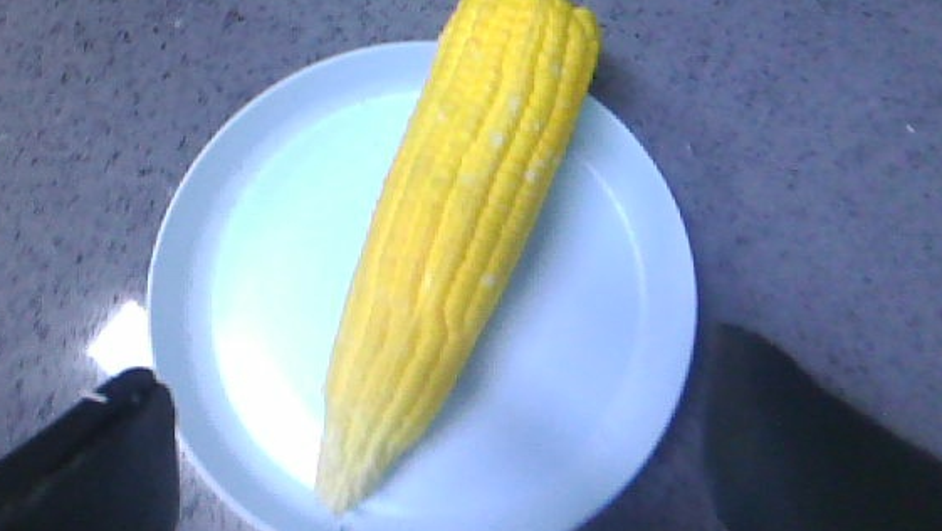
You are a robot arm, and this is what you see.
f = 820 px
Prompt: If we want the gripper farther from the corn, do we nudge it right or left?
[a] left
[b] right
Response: a

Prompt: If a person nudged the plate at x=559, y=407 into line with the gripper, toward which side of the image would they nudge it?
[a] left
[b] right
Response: a

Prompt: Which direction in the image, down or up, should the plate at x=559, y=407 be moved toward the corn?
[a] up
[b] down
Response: a

